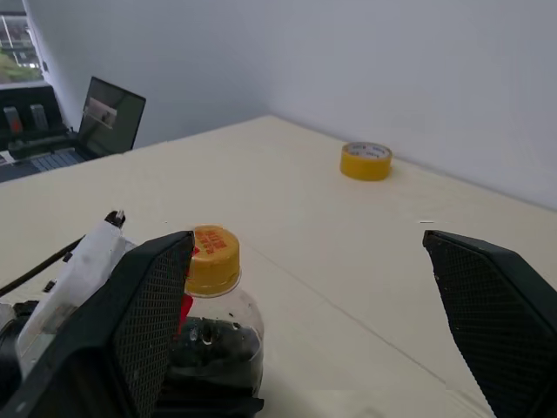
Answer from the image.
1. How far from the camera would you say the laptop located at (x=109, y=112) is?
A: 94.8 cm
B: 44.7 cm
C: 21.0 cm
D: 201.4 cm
A
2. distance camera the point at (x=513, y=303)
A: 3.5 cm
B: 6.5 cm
B
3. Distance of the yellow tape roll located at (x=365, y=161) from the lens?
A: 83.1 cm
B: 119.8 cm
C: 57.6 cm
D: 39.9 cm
C
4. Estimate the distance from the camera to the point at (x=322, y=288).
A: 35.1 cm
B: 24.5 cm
A
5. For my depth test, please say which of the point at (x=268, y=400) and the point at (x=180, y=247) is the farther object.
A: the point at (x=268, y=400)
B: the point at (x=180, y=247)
A
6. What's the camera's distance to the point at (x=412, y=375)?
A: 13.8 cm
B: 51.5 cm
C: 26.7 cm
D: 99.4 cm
C
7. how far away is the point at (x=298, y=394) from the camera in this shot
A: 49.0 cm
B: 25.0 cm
B
